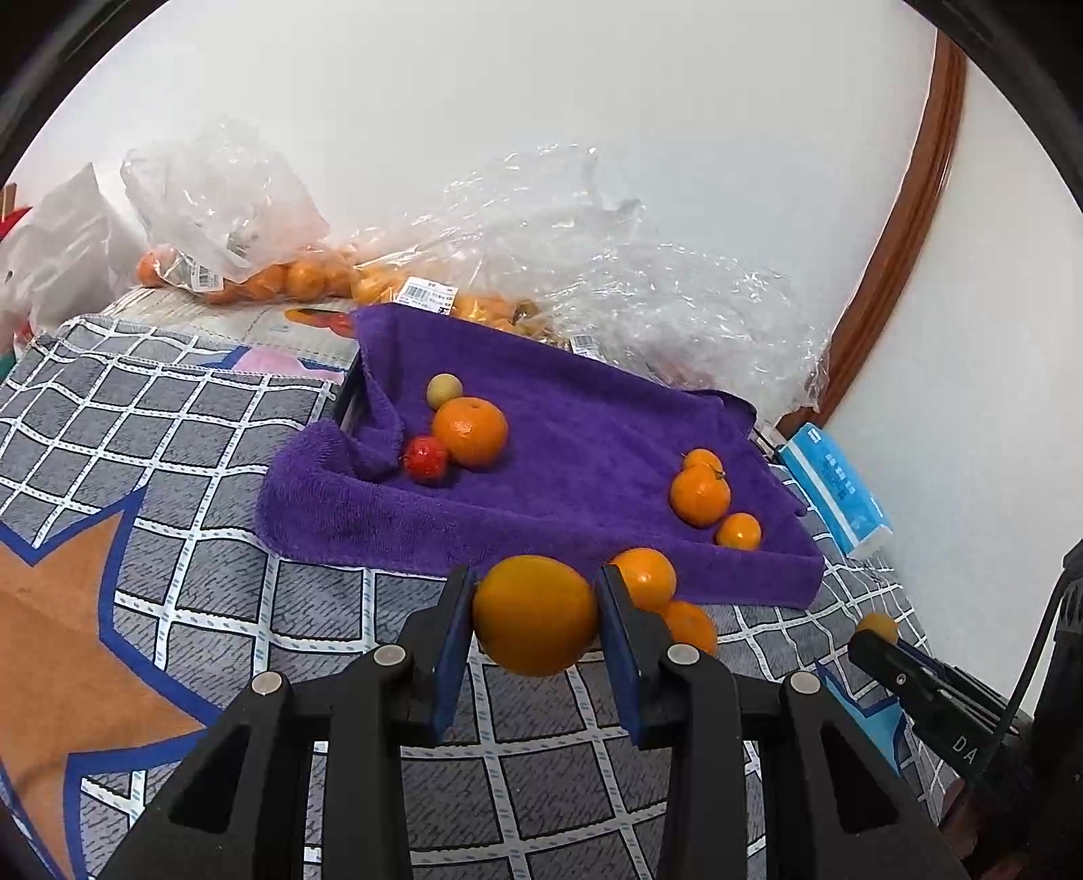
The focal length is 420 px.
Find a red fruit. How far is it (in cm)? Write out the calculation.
Position in the image: (425, 459)
Opposite edges: (402, 459), (449, 459)
Size in the image = 449 - 402 = 47 px
Actual size ≈ 2.3 cm
Distance from the camera = focal length · actual size / size in the image = 420 · 2.3 / 47 = 20.6 cm
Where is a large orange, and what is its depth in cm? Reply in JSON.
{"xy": [535, 617], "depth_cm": 9.8}
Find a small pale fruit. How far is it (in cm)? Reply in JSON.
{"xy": [444, 390], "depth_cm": 24.8}
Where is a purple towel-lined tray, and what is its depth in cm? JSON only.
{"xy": [576, 420], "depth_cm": 31.9}
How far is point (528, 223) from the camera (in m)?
0.357
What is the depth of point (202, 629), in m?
0.104
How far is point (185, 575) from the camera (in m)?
0.114
